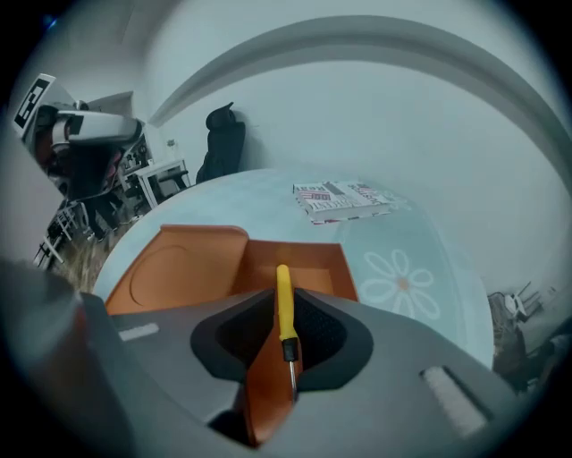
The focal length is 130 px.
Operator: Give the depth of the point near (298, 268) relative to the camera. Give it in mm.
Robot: 206 mm
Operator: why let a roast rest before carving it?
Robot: so it keeps its juices
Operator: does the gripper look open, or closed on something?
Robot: closed on something
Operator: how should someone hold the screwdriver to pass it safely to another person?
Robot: by the shaft, handle towards them
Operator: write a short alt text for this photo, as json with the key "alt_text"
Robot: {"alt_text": "a wrist camera view of a gripper with a yellow-handled screwdriver over an open orange-brown box on a round table"}
